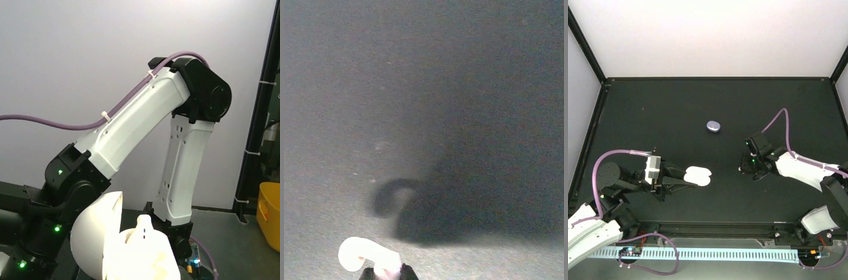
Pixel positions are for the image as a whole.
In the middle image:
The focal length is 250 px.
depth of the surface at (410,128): 11.5 centimeters.
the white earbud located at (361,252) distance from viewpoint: 10.8 centimeters.
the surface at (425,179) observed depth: 11.7 centimeters.
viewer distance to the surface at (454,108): 11.1 centimeters.
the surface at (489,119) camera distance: 10.8 centimeters.
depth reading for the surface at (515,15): 10.2 centimeters.
